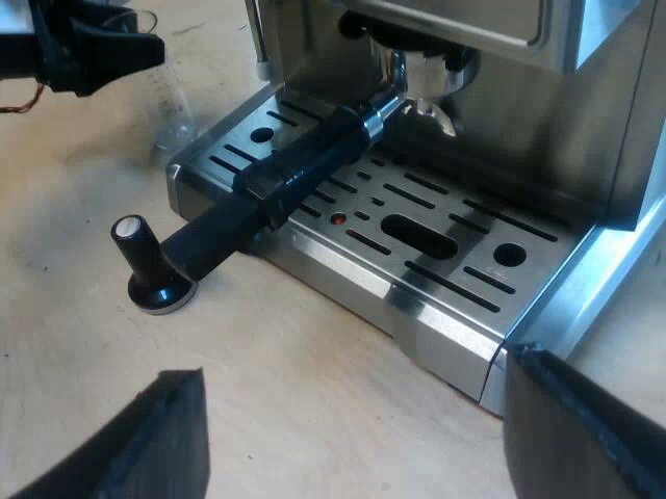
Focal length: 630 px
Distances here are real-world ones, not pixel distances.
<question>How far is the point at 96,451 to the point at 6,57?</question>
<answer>Close to 46.7 cm.</answer>
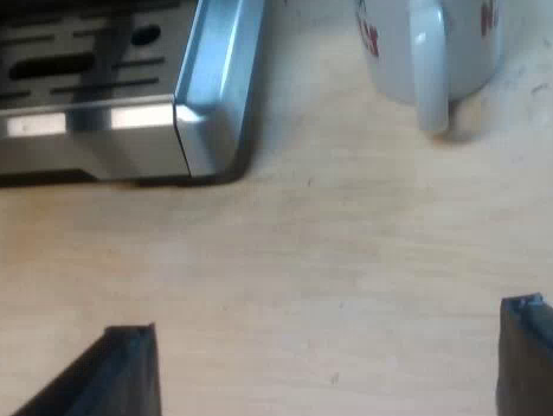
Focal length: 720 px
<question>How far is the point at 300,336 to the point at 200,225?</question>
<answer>Close to 9.3 cm.</answer>
